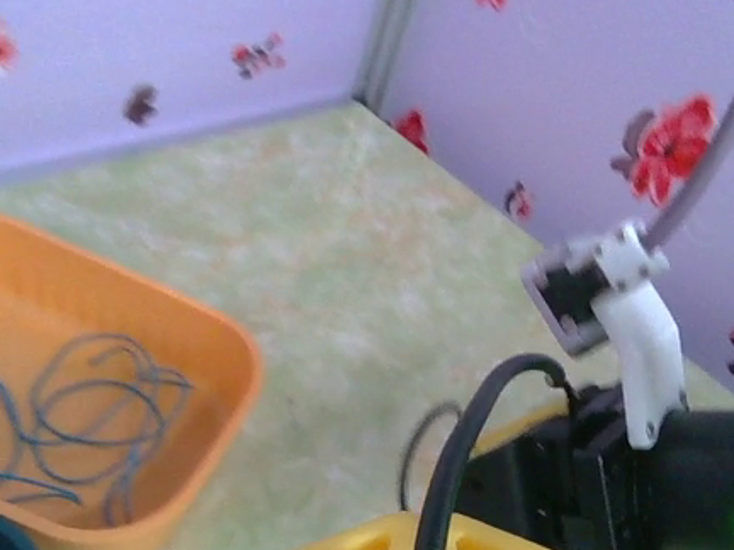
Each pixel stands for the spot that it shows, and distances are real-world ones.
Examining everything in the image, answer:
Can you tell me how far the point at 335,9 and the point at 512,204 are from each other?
0.986 ft

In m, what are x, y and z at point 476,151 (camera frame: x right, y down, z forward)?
(0.134, -0.149, 0.809)

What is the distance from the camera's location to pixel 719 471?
208 millimetres

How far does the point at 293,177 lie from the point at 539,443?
482mm

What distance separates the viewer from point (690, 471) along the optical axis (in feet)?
0.70

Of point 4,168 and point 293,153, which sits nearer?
point 4,168

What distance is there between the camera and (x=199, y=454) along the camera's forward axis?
1.377 ft

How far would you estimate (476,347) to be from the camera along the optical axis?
56.5cm

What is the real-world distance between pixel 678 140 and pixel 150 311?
0.51 metres

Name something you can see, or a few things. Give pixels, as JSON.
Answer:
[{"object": "black cable", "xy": [432, 520]}]

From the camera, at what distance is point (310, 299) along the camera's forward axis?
0.55m

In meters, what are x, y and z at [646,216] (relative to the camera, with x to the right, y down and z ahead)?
(0.296, -0.062, 0.688)

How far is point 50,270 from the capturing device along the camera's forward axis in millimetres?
447

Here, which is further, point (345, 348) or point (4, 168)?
point (4, 168)

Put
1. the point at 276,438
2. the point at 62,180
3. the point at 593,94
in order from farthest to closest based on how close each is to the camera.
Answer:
the point at 593,94 → the point at 62,180 → the point at 276,438

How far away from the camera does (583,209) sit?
734mm

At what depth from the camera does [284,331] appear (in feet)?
1.71

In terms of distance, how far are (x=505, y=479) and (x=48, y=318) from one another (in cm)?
35.3
